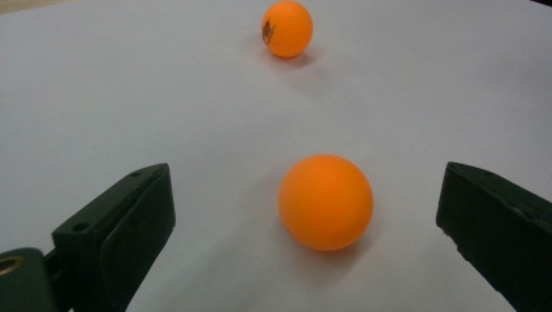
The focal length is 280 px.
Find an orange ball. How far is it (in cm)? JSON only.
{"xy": [324, 198], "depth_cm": 10.5}
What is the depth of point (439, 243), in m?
0.14
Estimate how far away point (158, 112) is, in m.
0.18
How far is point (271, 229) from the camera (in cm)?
13.5
